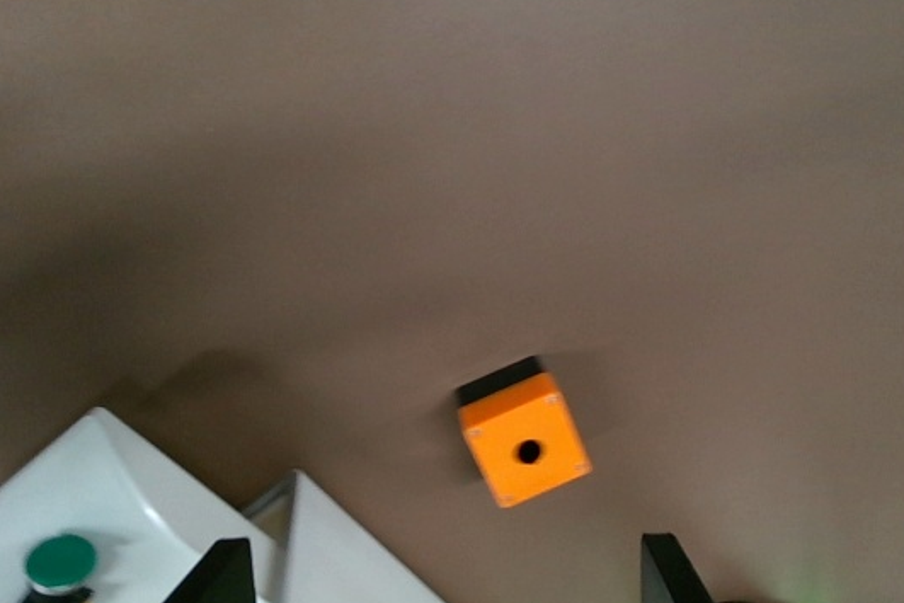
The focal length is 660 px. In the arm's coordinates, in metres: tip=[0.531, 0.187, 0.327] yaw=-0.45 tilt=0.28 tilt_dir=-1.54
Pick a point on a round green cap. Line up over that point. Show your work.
Round green cap: at (62, 564)
Spot straight below the gripper: (409, 224)
Error right in the image ≈ -0.224 m
Error up in the image ≈ -0.175 m
Image right, in the arm's axes = (cos(yaw), sin(yaw)) = (cos(-0.45), sin(-0.45)) = (0.900, -0.435)
Image up, in the arm's axes = (-sin(yaw), cos(yaw)) = (0.435, 0.900)
Move = error right · image right + error up · image up = -0.224 · (0.900, -0.435) + (-0.175) · (0.435, 0.900) = (-0.278, -0.060) m
Target = tip + move = (0.531, 0.187) + (-0.278, -0.060) = (0.253, 0.127) m
Distance to move = √((-0.278)² + (-0.060)²) = 0.284 m
Lined up before the move (within 0.02 m)? 0.284 ≥ 0.02, so no
